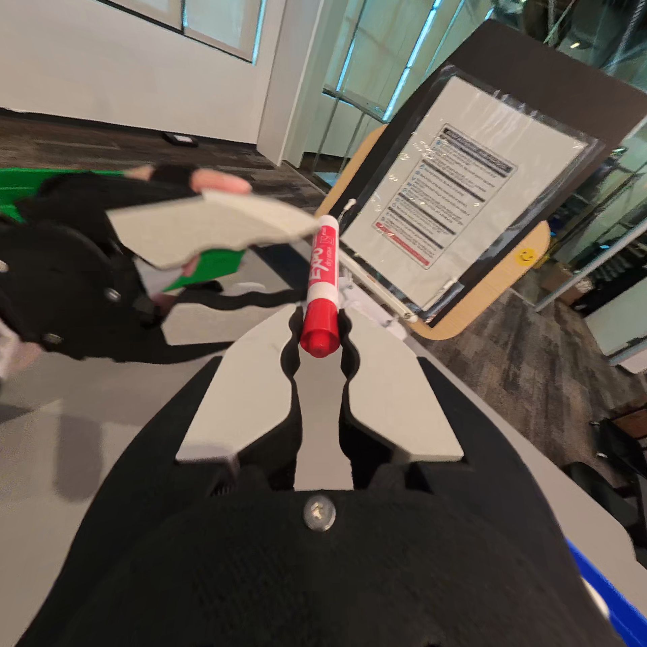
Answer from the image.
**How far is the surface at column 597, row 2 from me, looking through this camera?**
3.76 m

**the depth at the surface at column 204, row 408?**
0.08 m

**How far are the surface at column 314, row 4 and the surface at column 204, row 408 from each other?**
3.64 m

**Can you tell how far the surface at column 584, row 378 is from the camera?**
2.59 m

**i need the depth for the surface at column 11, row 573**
0.22 m

